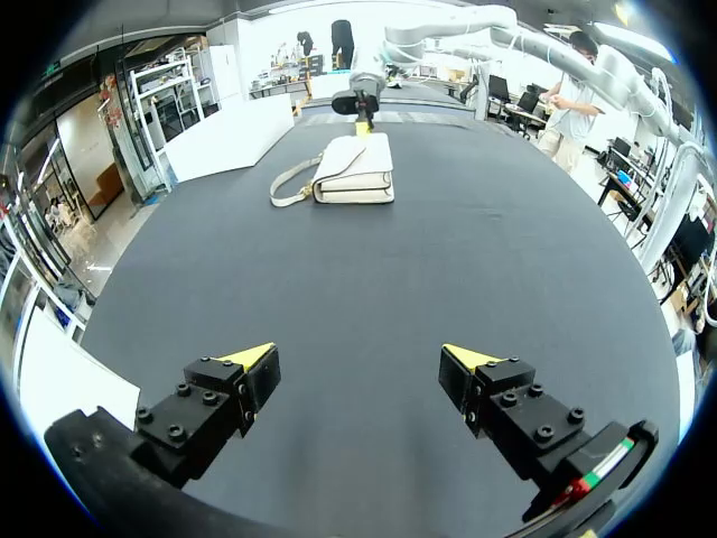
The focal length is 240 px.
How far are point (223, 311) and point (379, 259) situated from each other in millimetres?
220

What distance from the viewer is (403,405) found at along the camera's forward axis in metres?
0.196

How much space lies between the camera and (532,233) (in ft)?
1.122

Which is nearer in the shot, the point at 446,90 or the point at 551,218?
the point at 551,218

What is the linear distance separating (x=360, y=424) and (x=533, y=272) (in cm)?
31.4

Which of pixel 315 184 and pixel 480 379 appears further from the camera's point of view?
pixel 315 184

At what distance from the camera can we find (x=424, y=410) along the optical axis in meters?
0.190

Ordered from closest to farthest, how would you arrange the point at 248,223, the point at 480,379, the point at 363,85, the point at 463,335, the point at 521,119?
the point at 480,379
the point at 463,335
the point at 248,223
the point at 363,85
the point at 521,119

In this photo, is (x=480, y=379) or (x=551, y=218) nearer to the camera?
(x=480, y=379)

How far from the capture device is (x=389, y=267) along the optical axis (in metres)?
0.309

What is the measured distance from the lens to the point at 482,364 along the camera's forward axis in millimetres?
78

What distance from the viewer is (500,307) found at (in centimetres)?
25.6

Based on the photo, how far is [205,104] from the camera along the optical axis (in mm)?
2901

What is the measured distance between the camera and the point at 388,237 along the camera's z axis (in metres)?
0.346

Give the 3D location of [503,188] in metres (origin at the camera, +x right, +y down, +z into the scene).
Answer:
(0.328, -0.177, 0.441)

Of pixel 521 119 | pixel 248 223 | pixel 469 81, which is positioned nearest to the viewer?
pixel 248 223

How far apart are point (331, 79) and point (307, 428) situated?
5.948 ft

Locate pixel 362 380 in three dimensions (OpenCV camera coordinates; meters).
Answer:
(0.004, 0.111, 0.215)

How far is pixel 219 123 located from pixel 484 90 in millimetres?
2067

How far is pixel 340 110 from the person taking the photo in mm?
514

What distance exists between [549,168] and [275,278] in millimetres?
865

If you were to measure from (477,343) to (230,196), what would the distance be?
0.541 metres

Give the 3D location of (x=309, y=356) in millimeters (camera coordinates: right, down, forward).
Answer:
(-51, 94, 233)
